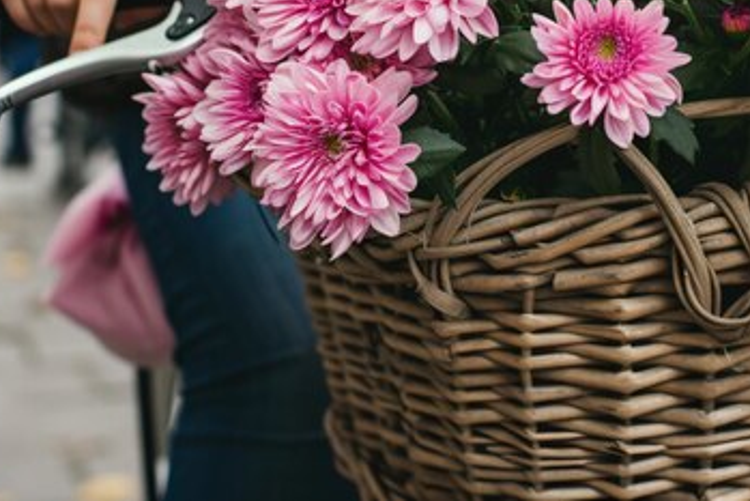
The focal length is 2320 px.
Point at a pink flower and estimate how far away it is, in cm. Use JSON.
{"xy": [334, 153], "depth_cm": 94.8}
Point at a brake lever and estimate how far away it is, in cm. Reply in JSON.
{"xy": [138, 41], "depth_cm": 105.1}
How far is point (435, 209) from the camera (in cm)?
95.8
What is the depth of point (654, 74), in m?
0.931
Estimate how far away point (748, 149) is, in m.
0.978
